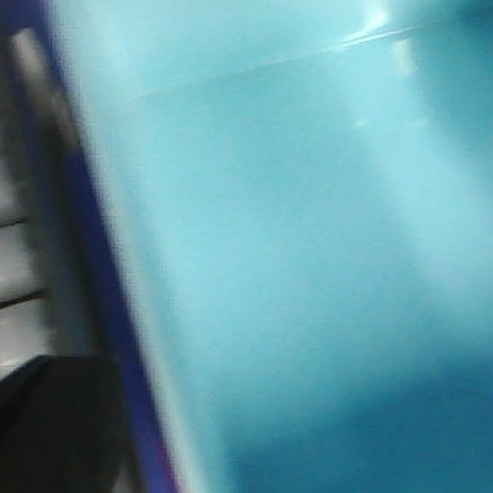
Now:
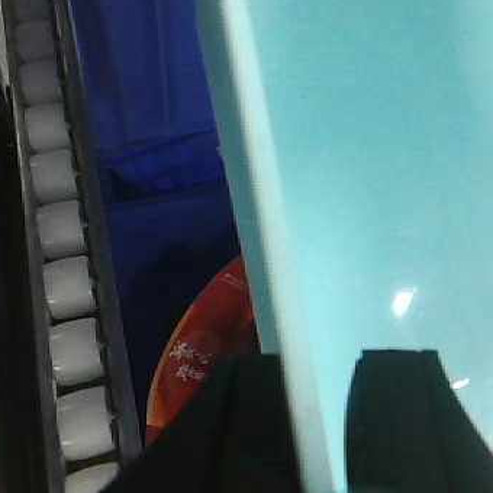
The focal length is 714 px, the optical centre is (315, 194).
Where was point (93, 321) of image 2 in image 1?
[34, 303]
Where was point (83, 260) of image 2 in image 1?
[15, 228]
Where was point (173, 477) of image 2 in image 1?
on the gripper
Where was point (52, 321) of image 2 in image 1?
out of view
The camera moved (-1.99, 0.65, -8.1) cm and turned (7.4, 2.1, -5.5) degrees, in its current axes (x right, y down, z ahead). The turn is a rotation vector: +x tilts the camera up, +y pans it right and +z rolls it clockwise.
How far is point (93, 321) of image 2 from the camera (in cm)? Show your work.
Same point in image 1: (34, 303)
Lens distortion: small
Corrected for the turn = (34, 303) rotated by (-7.4, -2.1, 5.5) degrees = (-19, 372)
Parallax in x = -19 - 93 = -112 px
Pixels from centre = -19 - 315 = -334 px
Depth = (focal length * move right - pixels from centre * move ahead) / parallax = (714 * (-1.99) - (-334) * (-8.1)) / (-112) = (-1420.86 - 2705.4) / (-112) = -4126.26 / (-112) = 36.8 cm
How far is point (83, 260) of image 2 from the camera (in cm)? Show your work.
Same point in image 1: (15, 228)
Lens distortion: small
Corrected for the turn = (15, 228) rotated by (-7.4, -2.1, 5.5) degrees = (-27, 291)
Parallax in x = -27 - 83 = -110 px
Pixels from centre = -27 - 315 = -342 px
Depth = (focal length * move right - pixels from centre * move ahead) / parallax = (714 * (-1.99) - (-342) * (-8.1)) / (-110) = (-1420.86 - 2770.2) / (-110) = -4191.06 / (-110) = 38.1 cm
